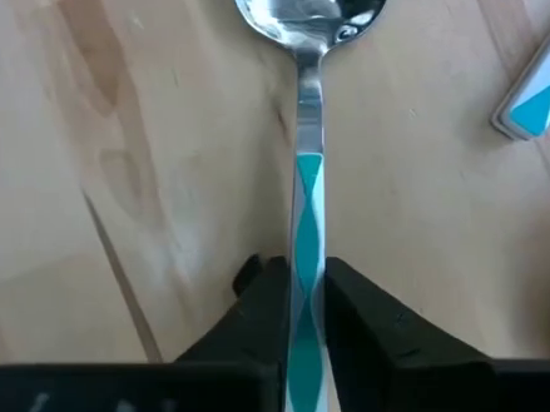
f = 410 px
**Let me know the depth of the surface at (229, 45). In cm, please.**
about 9.1 cm

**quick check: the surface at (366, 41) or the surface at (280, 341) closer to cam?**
the surface at (280, 341)

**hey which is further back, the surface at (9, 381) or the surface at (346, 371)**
the surface at (346, 371)

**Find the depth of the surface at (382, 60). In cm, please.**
about 9.5 cm

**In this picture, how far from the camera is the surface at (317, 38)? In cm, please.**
about 9.8 cm

